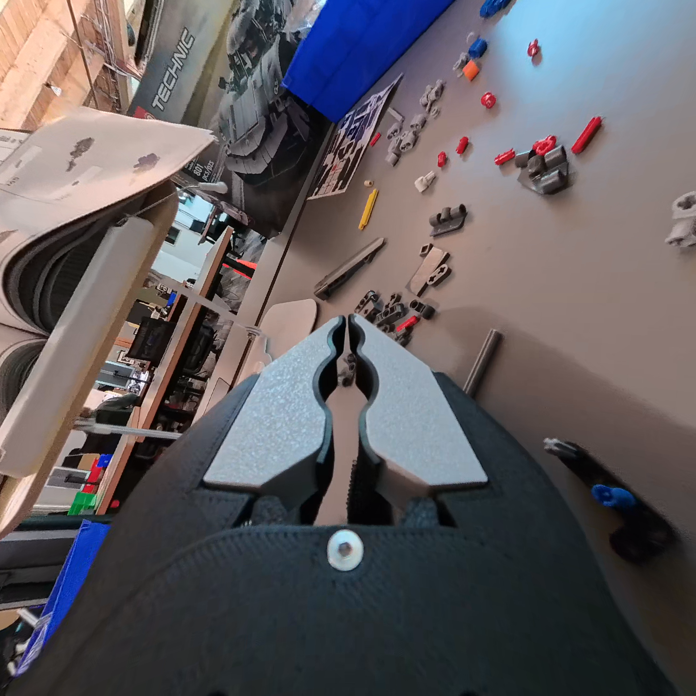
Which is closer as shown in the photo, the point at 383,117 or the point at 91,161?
the point at 91,161

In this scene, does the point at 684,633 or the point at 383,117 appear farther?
the point at 383,117

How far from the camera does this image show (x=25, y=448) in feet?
0.67

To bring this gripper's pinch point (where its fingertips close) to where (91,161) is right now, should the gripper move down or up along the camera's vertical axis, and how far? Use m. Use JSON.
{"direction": "up", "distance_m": 0.162}

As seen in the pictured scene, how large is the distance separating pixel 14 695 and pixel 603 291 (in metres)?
0.17

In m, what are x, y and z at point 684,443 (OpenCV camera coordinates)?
(0.096, 0.027, 0.083)

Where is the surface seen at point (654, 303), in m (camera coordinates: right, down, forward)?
(0.104, -0.015, 0.099)

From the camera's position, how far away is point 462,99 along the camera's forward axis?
0.23 meters

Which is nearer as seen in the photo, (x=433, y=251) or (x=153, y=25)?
(x=433, y=251)

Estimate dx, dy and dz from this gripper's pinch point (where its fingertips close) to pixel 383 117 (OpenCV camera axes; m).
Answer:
(0.043, -0.265, 0.203)

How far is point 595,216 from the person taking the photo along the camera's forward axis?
12.4 cm

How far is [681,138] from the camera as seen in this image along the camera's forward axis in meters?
0.11

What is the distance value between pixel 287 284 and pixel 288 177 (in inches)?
10.09

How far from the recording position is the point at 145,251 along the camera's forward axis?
25.2 cm

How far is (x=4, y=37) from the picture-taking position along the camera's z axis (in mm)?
3514

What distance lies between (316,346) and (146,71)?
568 millimetres

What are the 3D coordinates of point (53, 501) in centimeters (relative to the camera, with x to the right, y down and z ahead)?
(-301.7, 157.1, 298.8)

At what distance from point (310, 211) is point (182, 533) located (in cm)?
47.1

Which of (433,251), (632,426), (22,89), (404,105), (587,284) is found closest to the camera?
(632,426)

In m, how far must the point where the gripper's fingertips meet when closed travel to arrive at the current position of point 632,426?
0.12

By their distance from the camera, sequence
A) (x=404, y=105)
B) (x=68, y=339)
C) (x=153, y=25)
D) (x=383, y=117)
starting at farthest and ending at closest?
(x=153, y=25), (x=383, y=117), (x=404, y=105), (x=68, y=339)

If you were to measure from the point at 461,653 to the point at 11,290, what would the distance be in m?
0.29

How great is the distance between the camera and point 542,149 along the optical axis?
0.488 feet

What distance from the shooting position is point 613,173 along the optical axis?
0.12 meters

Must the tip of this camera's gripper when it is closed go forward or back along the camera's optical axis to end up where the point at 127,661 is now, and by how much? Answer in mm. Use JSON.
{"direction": "back", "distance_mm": 113}

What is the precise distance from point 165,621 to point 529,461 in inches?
2.91

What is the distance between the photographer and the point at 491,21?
240 mm
